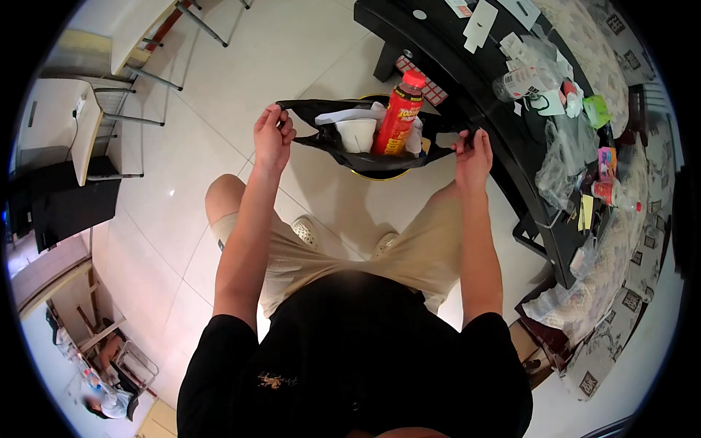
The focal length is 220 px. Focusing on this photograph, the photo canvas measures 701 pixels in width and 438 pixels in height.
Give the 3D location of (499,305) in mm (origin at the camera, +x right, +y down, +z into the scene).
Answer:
(311, 163, 355)

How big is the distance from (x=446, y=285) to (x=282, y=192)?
692mm

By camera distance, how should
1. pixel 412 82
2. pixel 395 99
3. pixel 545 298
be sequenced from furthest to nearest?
pixel 545 298 → pixel 395 99 → pixel 412 82

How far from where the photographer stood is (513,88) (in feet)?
0.967

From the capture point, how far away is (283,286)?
495 mm

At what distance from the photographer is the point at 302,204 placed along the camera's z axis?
0.885 meters

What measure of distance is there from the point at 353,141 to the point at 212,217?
368 millimetres

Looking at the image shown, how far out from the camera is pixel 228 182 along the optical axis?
0.473m

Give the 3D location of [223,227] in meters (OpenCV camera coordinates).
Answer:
(-0.280, 0.005, 0.455)

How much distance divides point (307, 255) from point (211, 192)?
0.282 metres

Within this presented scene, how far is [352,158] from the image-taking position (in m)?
0.485

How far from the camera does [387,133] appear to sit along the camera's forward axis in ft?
1.394

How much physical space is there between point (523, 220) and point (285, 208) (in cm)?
108.5

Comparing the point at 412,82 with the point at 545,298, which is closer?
the point at 412,82

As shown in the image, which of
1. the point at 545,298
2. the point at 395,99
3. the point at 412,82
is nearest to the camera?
the point at 412,82

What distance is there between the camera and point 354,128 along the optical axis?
443 mm

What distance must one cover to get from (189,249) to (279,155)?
96.7 centimetres

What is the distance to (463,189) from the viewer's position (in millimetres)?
396

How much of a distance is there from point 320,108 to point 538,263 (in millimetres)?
1430

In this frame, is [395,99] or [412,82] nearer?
[412,82]

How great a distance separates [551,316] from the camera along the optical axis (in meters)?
0.721

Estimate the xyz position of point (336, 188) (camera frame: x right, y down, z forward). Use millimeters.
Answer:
(-39, -143, 858)
